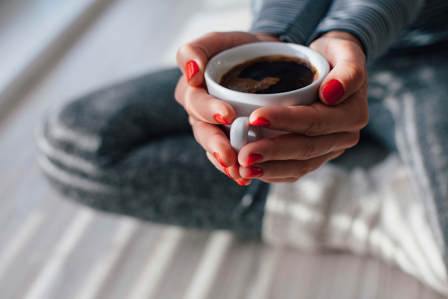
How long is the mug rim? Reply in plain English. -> Somewhere around 8.5 centimeters.
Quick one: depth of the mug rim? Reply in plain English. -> Looks like 34.0 centimeters.
